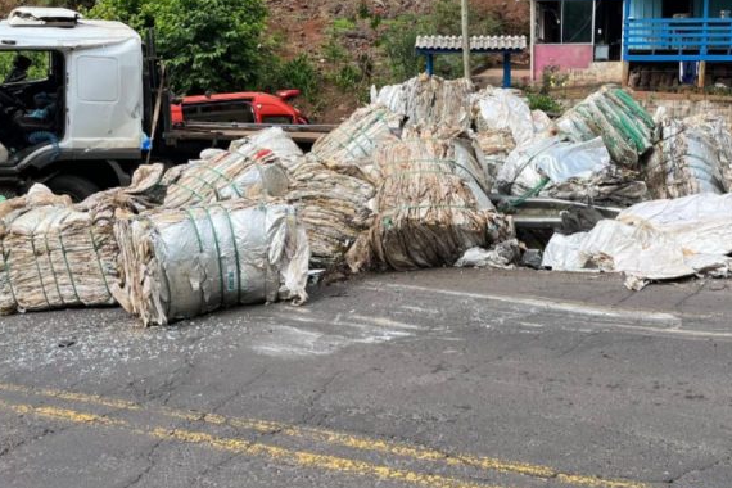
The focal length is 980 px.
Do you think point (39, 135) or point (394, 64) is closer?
point (39, 135)

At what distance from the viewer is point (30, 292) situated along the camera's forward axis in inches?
328

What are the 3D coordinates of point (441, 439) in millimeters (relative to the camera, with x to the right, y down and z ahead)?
(389, 1014, 5038)

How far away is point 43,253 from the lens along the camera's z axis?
8298 mm

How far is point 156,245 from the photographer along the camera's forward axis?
7383mm

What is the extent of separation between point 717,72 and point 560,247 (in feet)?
60.8

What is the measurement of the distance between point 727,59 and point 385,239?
18.5 m

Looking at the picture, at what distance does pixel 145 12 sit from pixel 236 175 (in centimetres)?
1504

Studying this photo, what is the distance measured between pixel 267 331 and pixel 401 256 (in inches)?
88.7

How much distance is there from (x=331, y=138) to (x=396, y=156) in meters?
1.71

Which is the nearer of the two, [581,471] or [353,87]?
[581,471]

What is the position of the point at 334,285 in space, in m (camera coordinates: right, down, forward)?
(-0.28, 0.37, 8.65)

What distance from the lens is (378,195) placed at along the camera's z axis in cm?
920

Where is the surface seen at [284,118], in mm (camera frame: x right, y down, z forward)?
(-1478, -2278, 17833)

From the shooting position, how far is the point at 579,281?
27.9 feet

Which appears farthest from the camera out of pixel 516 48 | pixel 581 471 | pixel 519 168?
pixel 516 48

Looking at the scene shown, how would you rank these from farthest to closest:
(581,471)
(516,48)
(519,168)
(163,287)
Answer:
(516,48) > (519,168) > (163,287) > (581,471)

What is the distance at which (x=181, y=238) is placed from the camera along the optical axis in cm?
745

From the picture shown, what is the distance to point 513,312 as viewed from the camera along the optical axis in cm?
747

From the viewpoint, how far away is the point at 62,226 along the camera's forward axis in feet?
27.3

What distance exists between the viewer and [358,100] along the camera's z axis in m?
26.7

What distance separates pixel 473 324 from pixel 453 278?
158 cm

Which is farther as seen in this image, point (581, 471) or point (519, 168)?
point (519, 168)
